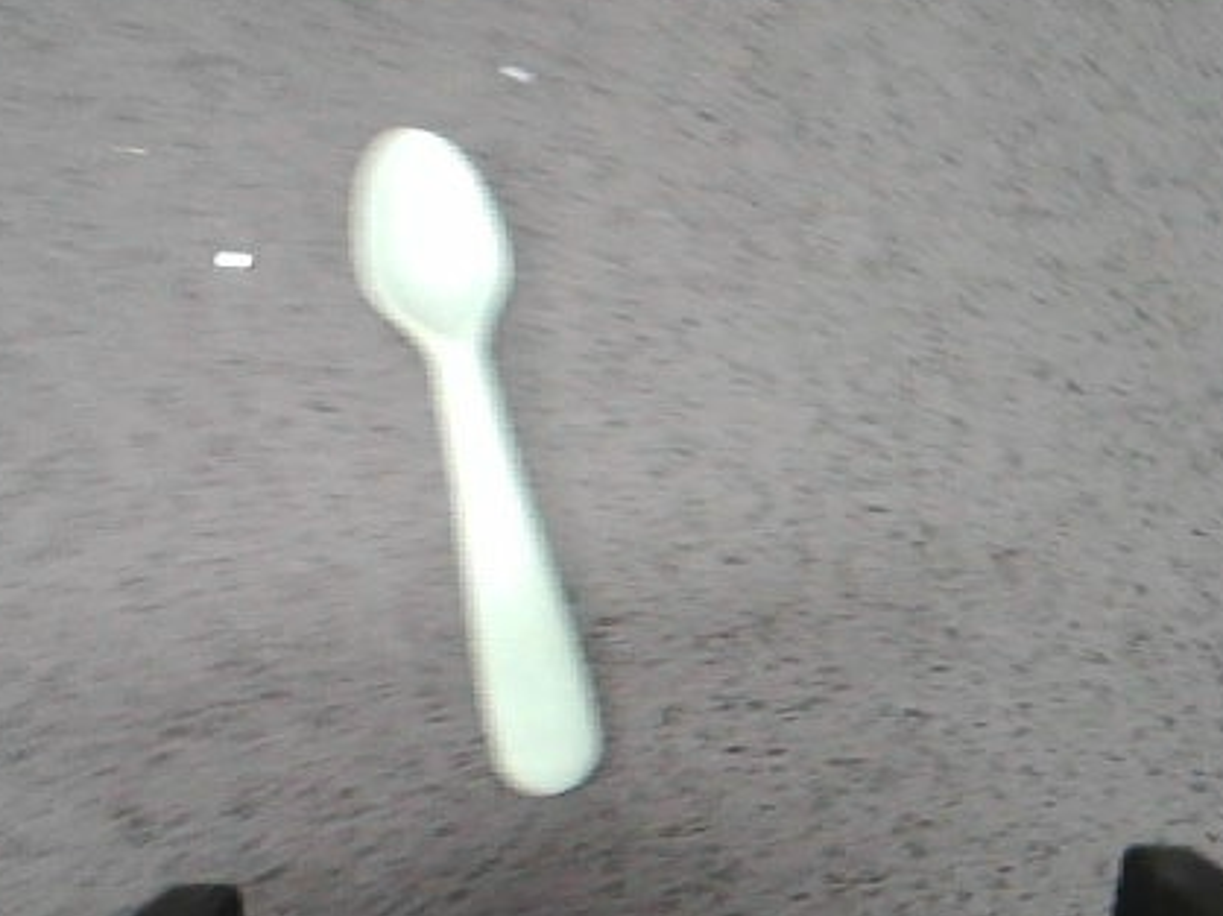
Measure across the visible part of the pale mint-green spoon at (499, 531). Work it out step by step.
True size: about 16.0 cm
Edge pixels: (399, 129), (564, 788)
Size in the image = sqrt((564 - 399)^2 + (788 - 129)^2) = 679 px
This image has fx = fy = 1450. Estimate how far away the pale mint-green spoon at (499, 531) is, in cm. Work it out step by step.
Depth = focal length * true size / size in the image = 1450 * 16.0 / 679 = 34.2 cm
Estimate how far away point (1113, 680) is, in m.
0.332
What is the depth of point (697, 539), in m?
0.332
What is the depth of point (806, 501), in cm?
33.8
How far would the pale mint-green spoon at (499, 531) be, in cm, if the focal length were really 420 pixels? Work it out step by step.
Depth = focal length * true size / size in the image = 420 * 16.0 / 679 = 9.9 cm
